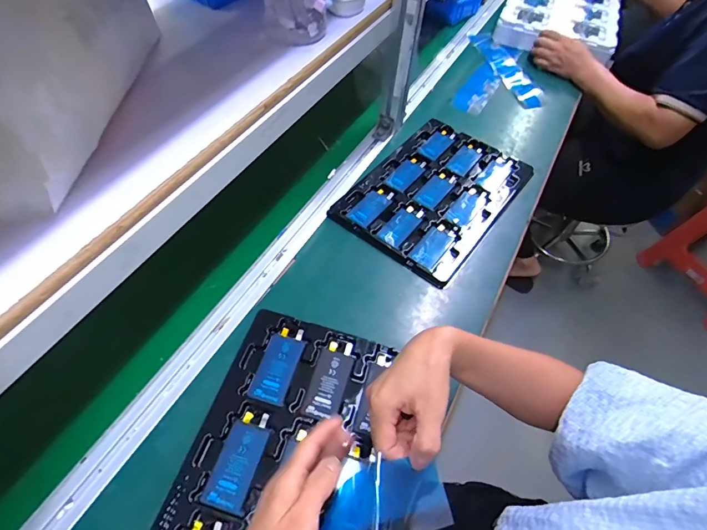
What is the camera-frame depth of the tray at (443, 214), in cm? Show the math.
Edge pixels: (476, 139), (385, 254)
Physical size parallel to the image plane ≈ 26.2 cm
Apparent size = √((476 − 385)² + (254 − 139)²) = 147 px
Focal length ≈ 400 px
Depth = focal length × physical size ÷ apparent size = 400 × 26.2 ÷ 147 = 71.3 cm
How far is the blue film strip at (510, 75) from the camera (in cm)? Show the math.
Edge pixels: (478, 33), (538, 107)
Physical size parallel to the image plane ≈ 23.0 cm
Apparent size = √((538 − 478)² + (107 − 33)²) = 95 px
Depth = focal length × physical size ÷ apparent size = 400 × 23.0 ÷ 95 = 96.8 cm
